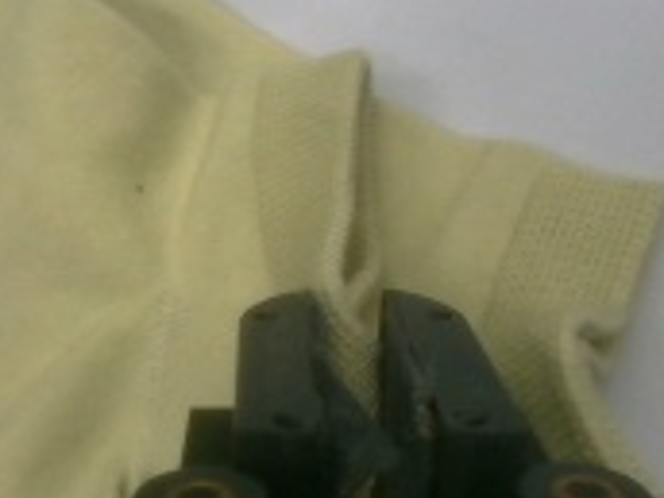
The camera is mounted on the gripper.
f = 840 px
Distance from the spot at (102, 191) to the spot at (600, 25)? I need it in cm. They're about 8.3 centimetres apart.
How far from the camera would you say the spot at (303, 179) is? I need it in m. I'd estimate 0.117 metres.
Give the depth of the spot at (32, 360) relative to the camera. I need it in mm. Estimated at 130 millimetres.
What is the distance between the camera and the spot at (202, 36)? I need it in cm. 15.5 centimetres, roughly.
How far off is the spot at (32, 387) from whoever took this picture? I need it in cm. Somewhere near 12.6 centimetres.
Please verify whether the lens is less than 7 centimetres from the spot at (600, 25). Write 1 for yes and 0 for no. 0
